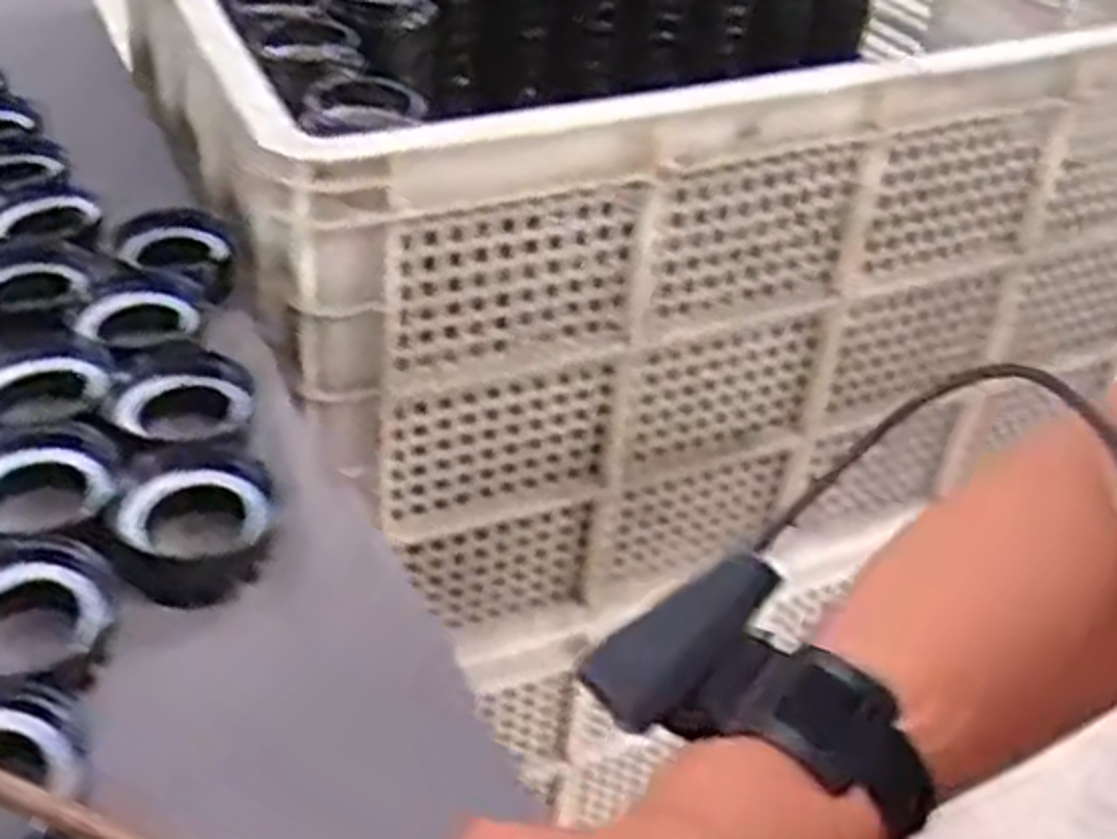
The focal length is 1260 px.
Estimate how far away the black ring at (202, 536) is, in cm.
54.0
